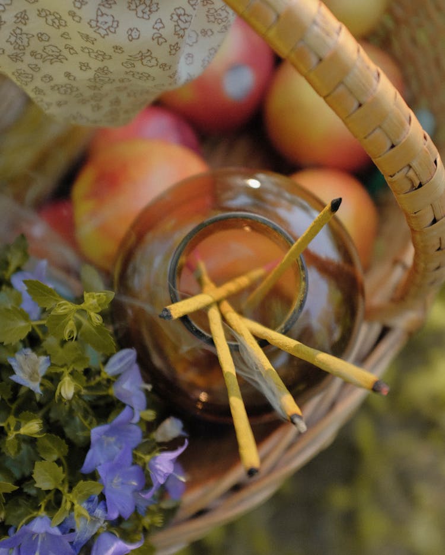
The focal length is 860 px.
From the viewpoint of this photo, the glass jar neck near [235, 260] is 38.9 centimeters away.
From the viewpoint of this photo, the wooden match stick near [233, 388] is 30.8 centimeters away.
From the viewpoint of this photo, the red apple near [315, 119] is 49.1 centimeters away.
